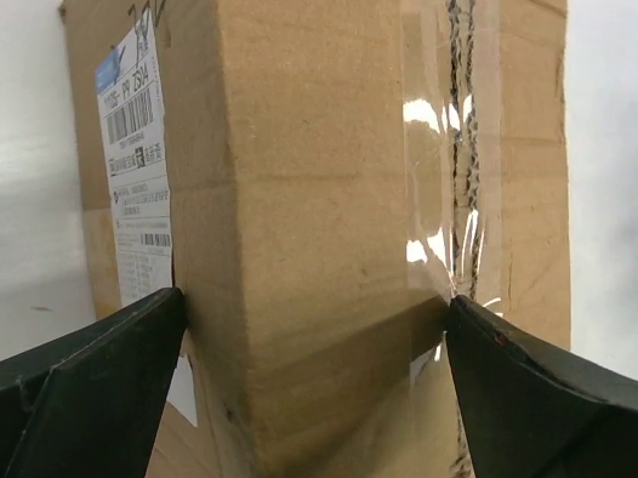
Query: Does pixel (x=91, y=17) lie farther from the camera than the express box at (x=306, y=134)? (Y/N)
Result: Y
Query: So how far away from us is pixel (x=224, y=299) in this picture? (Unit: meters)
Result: 0.11 m
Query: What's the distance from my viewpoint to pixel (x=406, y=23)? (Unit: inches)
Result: 5 in
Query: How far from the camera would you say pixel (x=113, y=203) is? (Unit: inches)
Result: 7 in
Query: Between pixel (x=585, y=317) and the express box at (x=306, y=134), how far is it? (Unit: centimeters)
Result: 57 cm
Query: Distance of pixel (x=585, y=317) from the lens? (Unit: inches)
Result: 22 in
